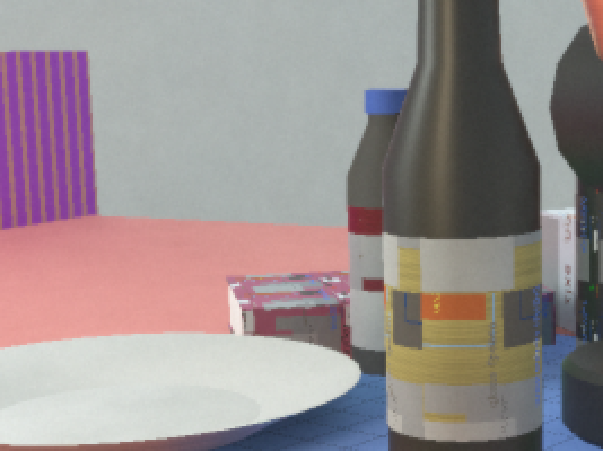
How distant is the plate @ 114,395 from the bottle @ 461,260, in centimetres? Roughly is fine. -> roughly 31 cm
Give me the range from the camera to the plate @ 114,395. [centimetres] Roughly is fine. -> Close to 76 cm.
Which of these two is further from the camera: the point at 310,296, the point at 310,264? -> The point at 310,264, it's more distant.
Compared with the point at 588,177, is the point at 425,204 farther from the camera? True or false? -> false
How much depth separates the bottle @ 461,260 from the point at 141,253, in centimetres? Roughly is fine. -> The point at 141,253 sits 86 cm further back.
